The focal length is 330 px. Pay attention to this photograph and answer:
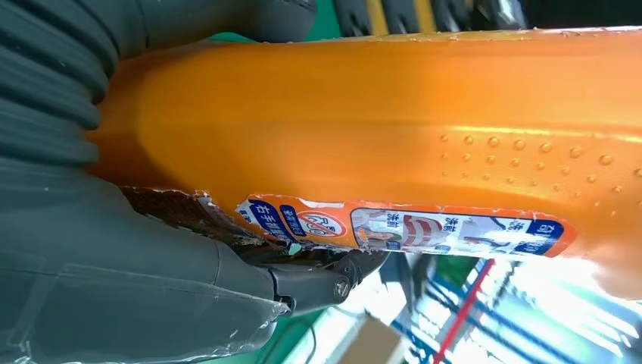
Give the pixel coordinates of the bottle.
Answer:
(393,106)

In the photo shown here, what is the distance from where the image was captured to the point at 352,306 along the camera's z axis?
77.6cm
